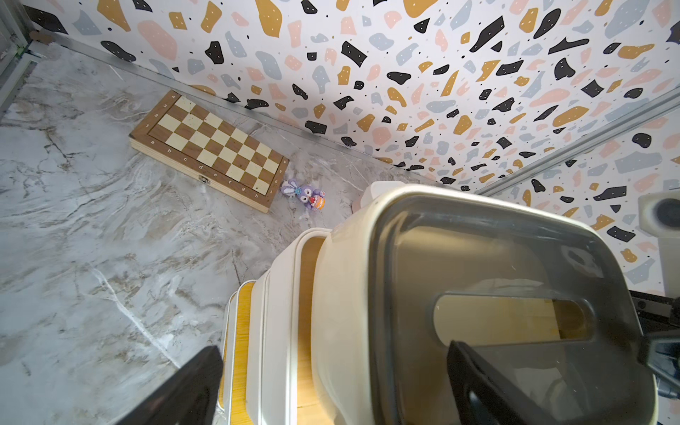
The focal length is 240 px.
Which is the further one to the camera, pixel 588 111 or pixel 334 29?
pixel 588 111

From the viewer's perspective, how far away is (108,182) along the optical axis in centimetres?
36.8

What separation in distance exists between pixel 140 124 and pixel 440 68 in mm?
555

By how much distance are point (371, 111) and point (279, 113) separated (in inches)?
8.74

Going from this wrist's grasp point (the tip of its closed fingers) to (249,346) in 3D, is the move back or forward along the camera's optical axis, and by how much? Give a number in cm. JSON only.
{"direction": "forward", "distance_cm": 12.1}

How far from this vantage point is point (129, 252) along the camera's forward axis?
0.352 m

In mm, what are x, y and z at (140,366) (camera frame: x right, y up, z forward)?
(-262, -181, 318)

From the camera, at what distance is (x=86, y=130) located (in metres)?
0.377

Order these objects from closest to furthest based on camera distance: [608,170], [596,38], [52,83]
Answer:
1. [52,83]
2. [596,38]
3. [608,170]

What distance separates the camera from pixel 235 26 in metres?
0.409

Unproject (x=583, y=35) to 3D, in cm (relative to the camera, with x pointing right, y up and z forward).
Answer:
(44.6, 31.4, 43.2)

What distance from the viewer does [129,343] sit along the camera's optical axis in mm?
321

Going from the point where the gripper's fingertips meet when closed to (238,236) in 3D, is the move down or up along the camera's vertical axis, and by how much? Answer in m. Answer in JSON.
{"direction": "up", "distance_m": 0.025}

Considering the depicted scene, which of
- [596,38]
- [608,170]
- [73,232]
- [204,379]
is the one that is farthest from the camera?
[608,170]

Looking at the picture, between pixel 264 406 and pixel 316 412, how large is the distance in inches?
1.96

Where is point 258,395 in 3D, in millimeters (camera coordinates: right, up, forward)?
(-55, -114, 168)

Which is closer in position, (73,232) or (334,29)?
(73,232)

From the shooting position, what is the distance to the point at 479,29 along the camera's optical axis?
420mm

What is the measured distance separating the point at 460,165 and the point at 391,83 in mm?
391

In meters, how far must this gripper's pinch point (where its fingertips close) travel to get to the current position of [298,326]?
0.049

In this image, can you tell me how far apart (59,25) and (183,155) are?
0.295 metres

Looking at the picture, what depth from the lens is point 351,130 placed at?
628 mm

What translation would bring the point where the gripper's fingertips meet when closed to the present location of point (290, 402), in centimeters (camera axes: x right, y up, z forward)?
(-2.4, -3.8, 2.9)

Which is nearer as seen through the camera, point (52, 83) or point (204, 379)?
point (204, 379)

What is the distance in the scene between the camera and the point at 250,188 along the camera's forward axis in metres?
0.443

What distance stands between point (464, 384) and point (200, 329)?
39.0 centimetres

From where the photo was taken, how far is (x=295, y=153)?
559 millimetres
